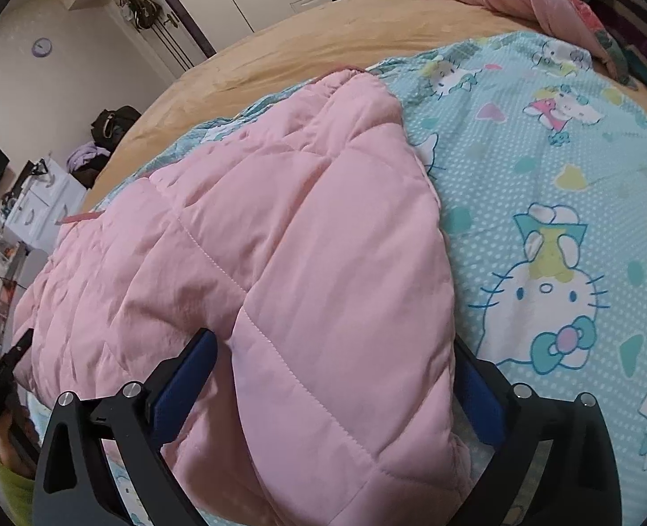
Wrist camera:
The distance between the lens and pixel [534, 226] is 5.3in.
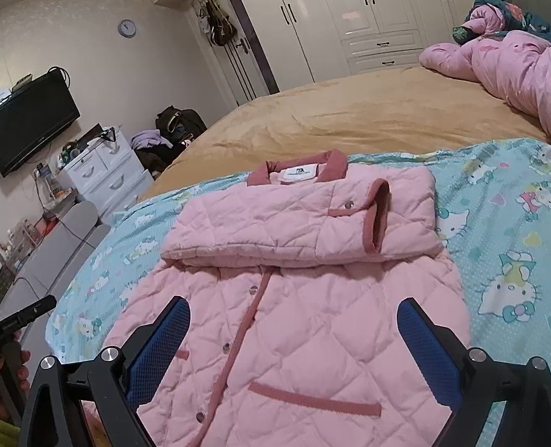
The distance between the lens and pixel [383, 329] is 9.4in.
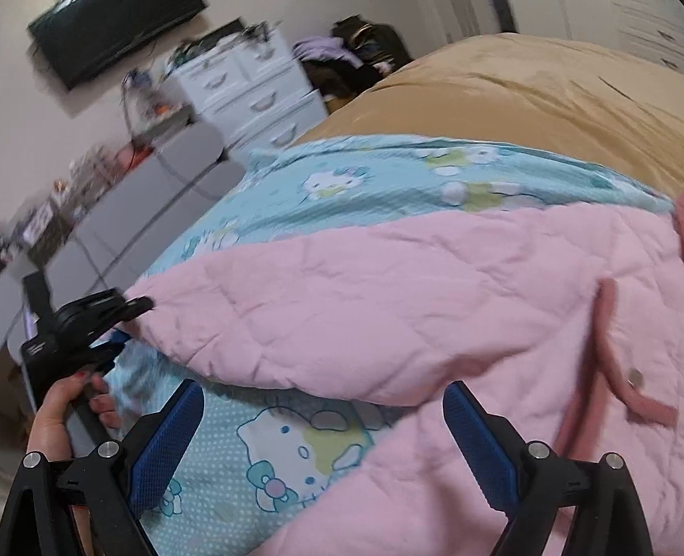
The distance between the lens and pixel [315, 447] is 7.8in.
